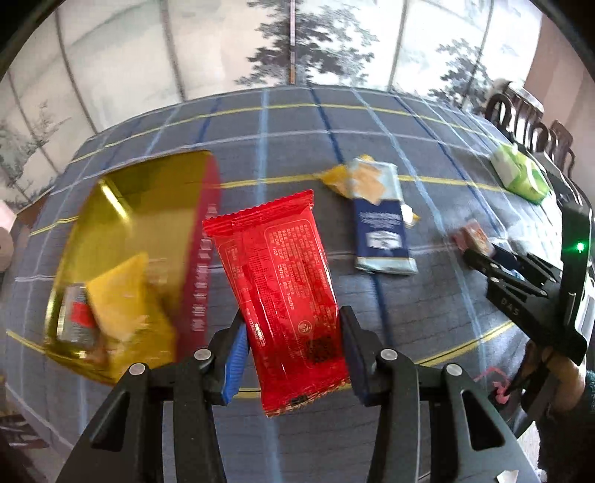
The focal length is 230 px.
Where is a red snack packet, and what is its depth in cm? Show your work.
Location: (283, 293)
Endpoints: (243, 317), (332, 290)
Size in the image = sqrt((332 - 243)^2 + (317 - 290)^2) = 93 px
True size: about 4.4 cm
Depth = focal length * true size / size in the image = 230 * 4.4 / 93 = 10.9 cm
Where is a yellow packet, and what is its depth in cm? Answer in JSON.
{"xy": [119, 297], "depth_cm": 14.0}
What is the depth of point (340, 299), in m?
0.19
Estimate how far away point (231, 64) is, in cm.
66.9
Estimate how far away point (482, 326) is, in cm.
16.8
